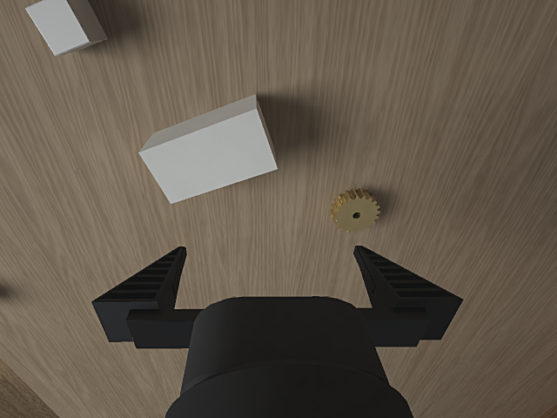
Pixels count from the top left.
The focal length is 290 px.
Q1. Assess if the gear at pixel (354,210) is at a larger distance from the camera than the block at pixel (211,151).
A1. yes

Q2. Please give distance of the block at pixel (211,151) from point (227,211). Report lengths in millimetres. Tell me briefly.
A2. Around 82 millimeters.

Q3. Camera-wise, point (42,71) or point (111,240), which is closer? Answer in a sentence.
A3. I'd say point (42,71).

